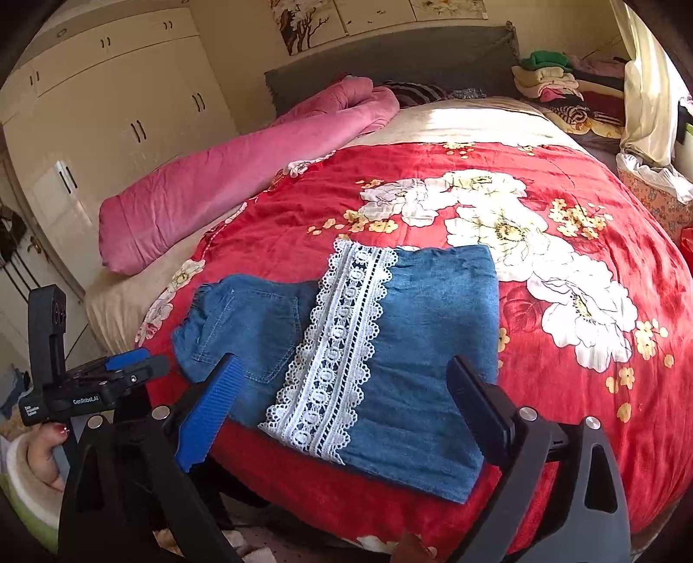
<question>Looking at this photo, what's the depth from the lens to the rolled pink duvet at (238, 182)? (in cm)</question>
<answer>68.5 cm.</answer>
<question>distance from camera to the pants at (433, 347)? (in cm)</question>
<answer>20.4 cm.</answer>
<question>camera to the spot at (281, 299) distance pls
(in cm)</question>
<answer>29.1 cm.</answer>
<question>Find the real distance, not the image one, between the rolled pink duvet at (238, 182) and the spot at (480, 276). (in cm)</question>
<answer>69.2 cm.</answer>
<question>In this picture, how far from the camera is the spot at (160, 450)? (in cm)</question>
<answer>5.0 cm.</answer>
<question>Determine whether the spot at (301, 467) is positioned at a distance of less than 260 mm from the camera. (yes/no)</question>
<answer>Yes.</answer>
